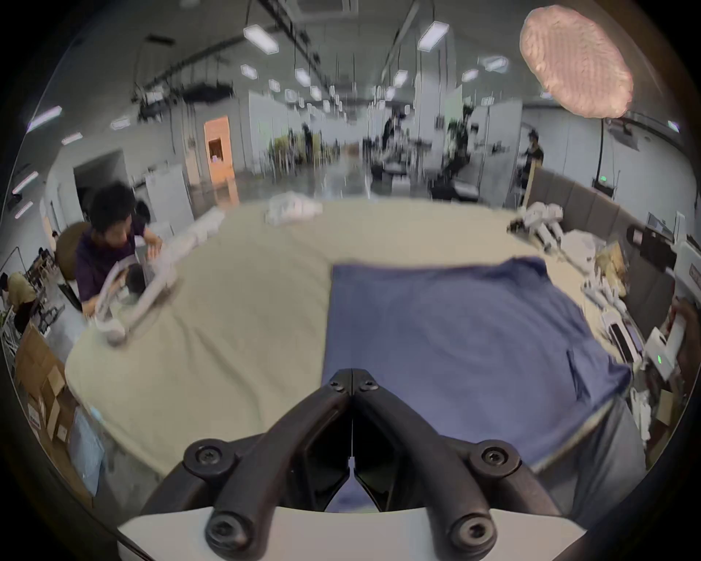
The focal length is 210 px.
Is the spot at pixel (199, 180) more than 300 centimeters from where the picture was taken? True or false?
True.

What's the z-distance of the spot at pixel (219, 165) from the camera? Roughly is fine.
534 centimeters.

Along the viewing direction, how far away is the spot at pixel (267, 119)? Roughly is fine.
497 centimeters.

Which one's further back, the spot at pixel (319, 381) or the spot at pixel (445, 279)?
The spot at pixel (445, 279).

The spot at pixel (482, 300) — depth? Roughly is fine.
40 centimeters.

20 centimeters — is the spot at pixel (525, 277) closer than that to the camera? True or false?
False.

